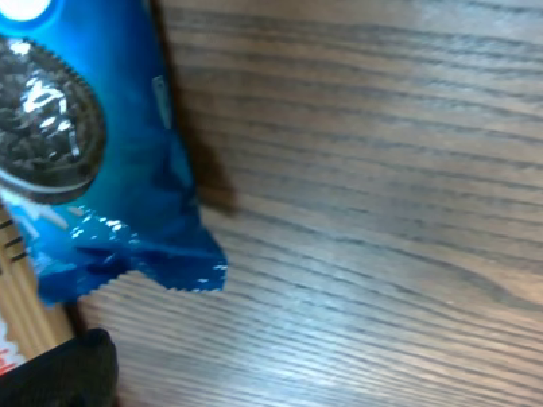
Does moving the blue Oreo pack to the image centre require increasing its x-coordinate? yes
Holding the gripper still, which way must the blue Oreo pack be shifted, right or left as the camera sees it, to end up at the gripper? right
